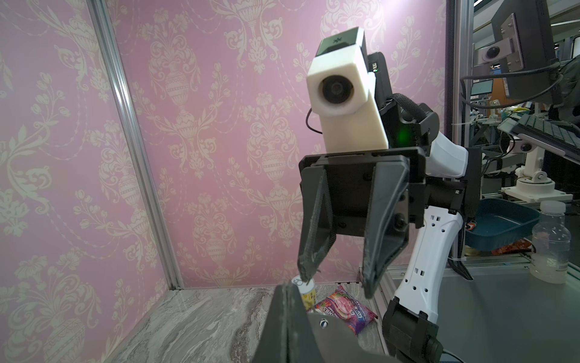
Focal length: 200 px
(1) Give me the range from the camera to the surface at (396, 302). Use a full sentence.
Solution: The distance between the lens and the surface at (396, 302) is 384 millimetres.
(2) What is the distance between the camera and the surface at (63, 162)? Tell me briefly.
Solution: The depth of the surface at (63, 162) is 515 millimetres.
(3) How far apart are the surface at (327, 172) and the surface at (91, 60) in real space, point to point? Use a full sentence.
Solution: From the surface at (327, 172) to the surface at (91, 60) it is 813 millimetres.
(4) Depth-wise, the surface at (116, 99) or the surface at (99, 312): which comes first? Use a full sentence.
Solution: Of the surface at (116, 99) and the surface at (99, 312), the camera is closer to the surface at (99, 312).
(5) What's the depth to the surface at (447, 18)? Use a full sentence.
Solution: Measured from the camera, the surface at (447, 18) is 525 millimetres away.
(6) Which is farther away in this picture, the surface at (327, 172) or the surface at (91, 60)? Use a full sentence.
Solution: Of the surface at (327, 172) and the surface at (91, 60), the one with the larger depth is the surface at (91, 60).
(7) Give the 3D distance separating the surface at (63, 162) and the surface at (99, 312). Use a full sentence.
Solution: The distance separating the surface at (63, 162) and the surface at (99, 312) is roughly 393 millimetres.
